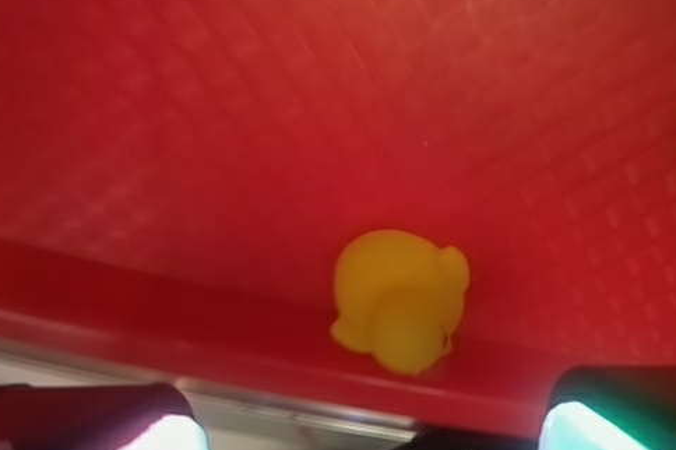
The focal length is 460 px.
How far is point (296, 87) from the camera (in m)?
0.101
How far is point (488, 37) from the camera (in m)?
0.097
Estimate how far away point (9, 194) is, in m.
0.108
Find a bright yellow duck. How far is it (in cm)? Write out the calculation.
Location: (400, 285)
Edge pixels: (334, 282), (459, 320)
Size in pixels = sqrt((459 - 334)^2 + (320 - 282)^2) = 131 px
Actual size: about 3.0 cm
Distance = focal length * actual size / size in pixels = 460 * 3.0 / 131 = 10.5 cm
